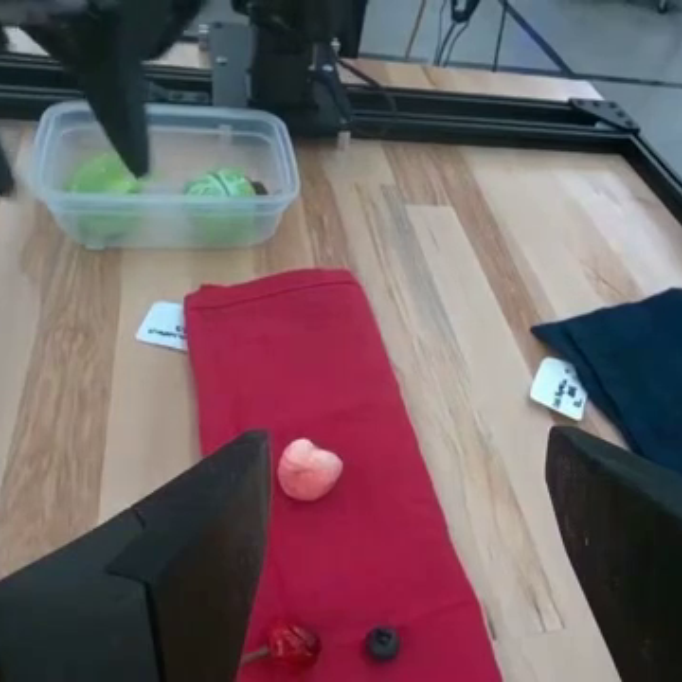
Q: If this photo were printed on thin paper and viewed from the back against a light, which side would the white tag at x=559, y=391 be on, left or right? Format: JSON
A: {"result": "left"}
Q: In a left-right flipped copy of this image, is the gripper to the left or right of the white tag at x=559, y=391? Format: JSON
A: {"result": "right"}
